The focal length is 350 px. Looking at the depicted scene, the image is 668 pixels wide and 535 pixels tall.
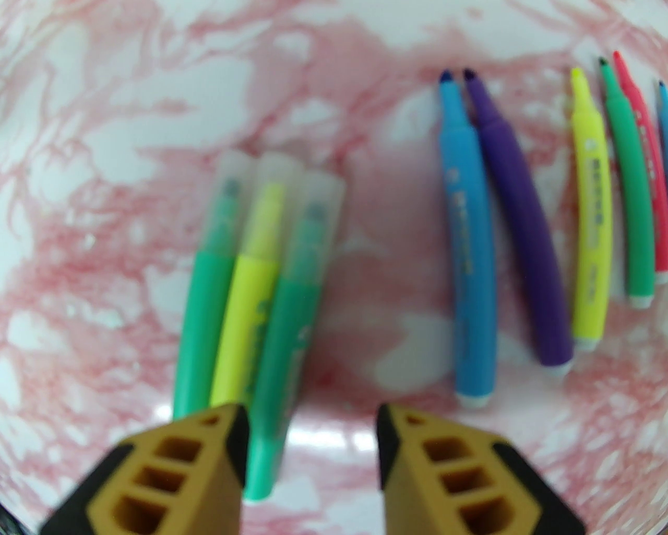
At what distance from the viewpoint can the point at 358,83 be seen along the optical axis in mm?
122

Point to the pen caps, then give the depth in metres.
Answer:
(274, 179), 0.120 metres

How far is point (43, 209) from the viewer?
0.14 meters

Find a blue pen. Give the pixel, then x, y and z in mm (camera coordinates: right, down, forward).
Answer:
[466,262], at (50, 3, 106)

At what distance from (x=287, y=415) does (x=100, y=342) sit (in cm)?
9.2

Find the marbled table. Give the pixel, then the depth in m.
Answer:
[103, 130], 0.135 m

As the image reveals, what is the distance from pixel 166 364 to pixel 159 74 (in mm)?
127

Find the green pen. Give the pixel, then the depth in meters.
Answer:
(288, 324), 0.111 meters

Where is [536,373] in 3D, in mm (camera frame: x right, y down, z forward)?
(91, 49, 112)

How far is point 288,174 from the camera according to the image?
4.76 inches

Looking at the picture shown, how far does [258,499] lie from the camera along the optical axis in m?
0.11

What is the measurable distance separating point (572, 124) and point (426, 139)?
0.07 m

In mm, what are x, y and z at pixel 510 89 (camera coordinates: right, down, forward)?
(82, -68, 114)

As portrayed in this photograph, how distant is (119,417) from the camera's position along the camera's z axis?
0.433ft

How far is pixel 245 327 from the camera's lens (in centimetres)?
11.2

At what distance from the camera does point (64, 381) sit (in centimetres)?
13.6

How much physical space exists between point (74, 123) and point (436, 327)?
19.3cm

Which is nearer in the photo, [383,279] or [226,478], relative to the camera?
[226,478]

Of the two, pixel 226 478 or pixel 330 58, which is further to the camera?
pixel 330 58

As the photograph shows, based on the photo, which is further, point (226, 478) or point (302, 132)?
point (302, 132)

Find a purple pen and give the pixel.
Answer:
(526, 251)

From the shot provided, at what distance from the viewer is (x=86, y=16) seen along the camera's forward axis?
14.1 centimetres
